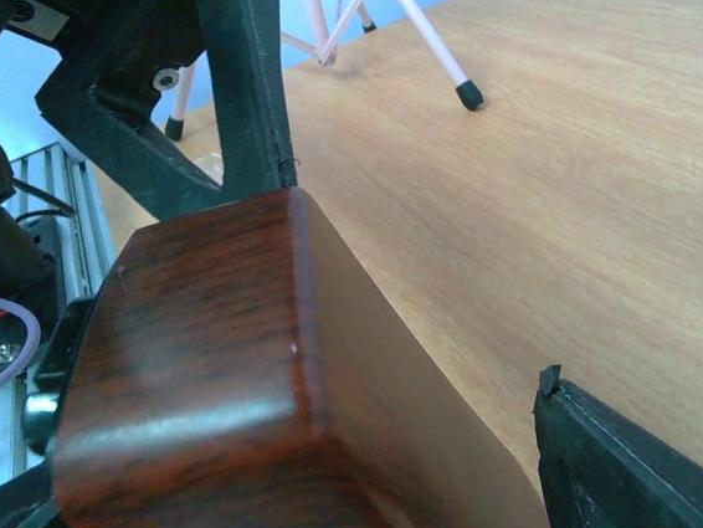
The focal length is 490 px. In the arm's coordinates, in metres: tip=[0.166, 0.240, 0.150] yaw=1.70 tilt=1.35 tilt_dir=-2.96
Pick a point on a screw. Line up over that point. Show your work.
Screw: at (167, 76)
Going straight down, the gripper lands at: (367, 406)
Offset right in the image: about -0.039 m
Offset up in the image: about 0.060 m
Image right, in the arm's axes = (cos(yaw), sin(yaw)) = (cos(1.70), sin(1.70)) = (-0.129, 0.992)
Image up, in the arm's axes = (-sin(yaw), cos(yaw)) = (-0.992, -0.129)
Move = offset right * image right + offset up * image up = -0.039 * (-0.129, 0.992) + 0.060 * (-0.992, -0.129) = (-0.054, -0.046) m
Target = tip + move = (0.166, 0.240) + (-0.054, -0.046) = (0.112, 0.194) m
Distance to move = sqrt((-0.054)^2 + (-0.046)^2) = 0.071 m
Lined up already (within 0.02 m)? 0.071 >= 0.02, so no
